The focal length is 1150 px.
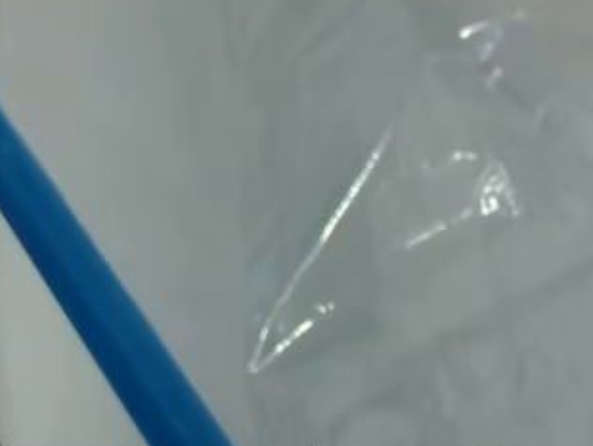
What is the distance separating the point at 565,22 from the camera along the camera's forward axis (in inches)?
9.71

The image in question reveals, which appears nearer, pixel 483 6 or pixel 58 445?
pixel 483 6

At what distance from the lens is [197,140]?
0.356 meters

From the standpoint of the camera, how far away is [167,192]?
1.226 feet

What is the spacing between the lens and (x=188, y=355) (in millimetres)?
380

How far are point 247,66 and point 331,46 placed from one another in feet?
0.119

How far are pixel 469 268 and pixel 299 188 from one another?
0.204 ft

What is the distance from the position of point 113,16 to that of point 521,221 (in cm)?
16.4

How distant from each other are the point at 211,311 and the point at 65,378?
0.338ft

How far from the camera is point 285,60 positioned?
0.318 metres

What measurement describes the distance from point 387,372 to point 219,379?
0.252ft

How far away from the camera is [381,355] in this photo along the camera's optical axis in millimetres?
312

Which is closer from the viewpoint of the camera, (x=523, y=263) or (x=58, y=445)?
(x=523, y=263)

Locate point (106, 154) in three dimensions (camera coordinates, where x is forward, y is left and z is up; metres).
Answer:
(0.394, 0.065, 0.023)

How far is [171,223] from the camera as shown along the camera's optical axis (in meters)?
0.375

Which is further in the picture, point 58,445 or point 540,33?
point 58,445

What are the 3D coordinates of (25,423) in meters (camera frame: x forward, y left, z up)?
(0.482, 0.114, -0.085)

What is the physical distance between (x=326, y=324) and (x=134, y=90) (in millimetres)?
105

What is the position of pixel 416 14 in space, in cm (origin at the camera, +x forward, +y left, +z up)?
(27.9, -2.8, 4.9)

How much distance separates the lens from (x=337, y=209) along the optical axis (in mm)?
318

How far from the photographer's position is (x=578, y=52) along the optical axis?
245mm
